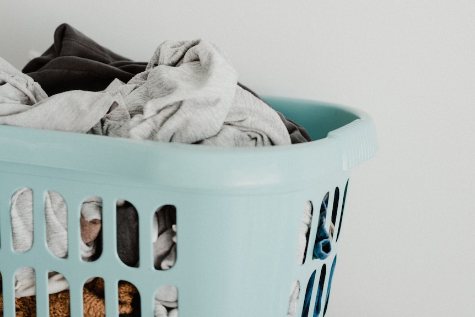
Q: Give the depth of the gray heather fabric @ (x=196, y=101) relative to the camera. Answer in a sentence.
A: It's roughly 506 mm from the lens.
